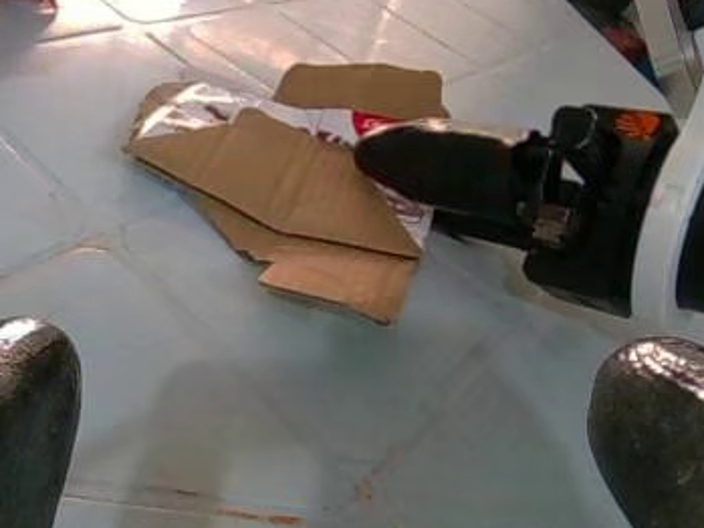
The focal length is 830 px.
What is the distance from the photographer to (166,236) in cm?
25.7

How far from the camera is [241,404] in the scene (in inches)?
8.29

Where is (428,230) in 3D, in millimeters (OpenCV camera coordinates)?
(29, -12, 318)

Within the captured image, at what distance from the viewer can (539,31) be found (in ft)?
2.17

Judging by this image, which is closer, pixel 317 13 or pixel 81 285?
pixel 81 285

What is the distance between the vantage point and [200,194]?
0.28 metres

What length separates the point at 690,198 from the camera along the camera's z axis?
237 mm

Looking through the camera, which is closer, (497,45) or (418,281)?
(418,281)

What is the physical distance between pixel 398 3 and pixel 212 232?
14.73 inches

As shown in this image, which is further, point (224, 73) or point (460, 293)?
point (224, 73)

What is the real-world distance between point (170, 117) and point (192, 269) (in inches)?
3.52

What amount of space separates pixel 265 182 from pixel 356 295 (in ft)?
0.22

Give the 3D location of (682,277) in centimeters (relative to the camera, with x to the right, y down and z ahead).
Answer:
(9.4, 0.4, 24.4)

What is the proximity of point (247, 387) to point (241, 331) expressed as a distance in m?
0.02

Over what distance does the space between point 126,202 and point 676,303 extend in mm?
172

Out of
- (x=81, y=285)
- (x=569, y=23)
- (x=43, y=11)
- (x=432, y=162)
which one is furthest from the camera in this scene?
(x=569, y=23)

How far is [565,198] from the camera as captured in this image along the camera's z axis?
0.839ft

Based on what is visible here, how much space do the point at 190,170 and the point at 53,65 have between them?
86mm

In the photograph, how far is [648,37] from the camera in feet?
0.84

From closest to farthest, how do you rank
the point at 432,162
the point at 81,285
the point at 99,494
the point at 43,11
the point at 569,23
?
the point at 99,494 → the point at 81,285 → the point at 432,162 → the point at 43,11 → the point at 569,23

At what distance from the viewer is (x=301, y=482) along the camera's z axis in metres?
0.20

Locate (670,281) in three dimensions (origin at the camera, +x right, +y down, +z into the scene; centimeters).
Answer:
(9.0, 0.5, 24.1)

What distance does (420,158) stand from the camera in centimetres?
28.9
